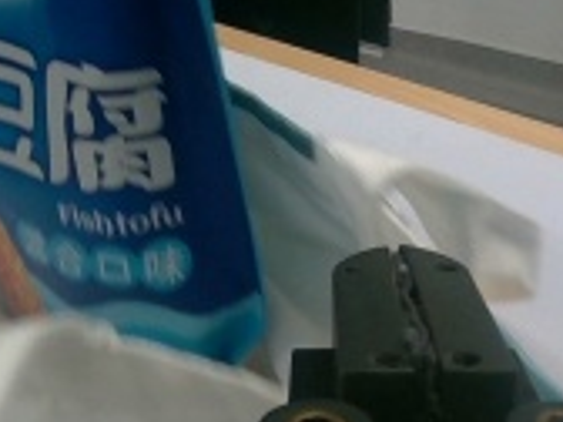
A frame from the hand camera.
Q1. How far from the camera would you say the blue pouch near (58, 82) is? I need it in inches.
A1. 7.7 inches

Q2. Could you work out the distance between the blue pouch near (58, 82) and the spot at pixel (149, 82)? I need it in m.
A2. 0.025 meters

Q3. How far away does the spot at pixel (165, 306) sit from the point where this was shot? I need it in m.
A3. 0.225 meters

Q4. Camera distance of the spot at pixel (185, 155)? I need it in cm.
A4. 19.9 centimeters

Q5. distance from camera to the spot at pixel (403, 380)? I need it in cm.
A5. 7.8 centimeters

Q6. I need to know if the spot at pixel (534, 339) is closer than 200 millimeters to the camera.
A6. no

